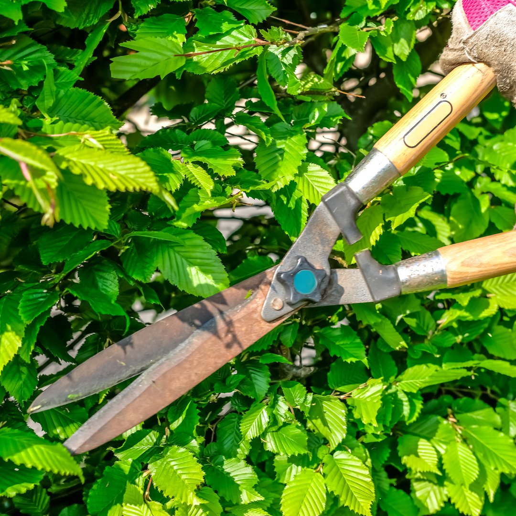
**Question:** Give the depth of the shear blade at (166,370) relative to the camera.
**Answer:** 62.4 centimeters

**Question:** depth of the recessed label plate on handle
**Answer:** 62.9 centimeters

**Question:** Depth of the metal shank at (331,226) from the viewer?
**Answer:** 64.2 centimeters

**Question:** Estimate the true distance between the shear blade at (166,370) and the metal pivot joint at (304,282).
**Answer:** 13.3 centimeters

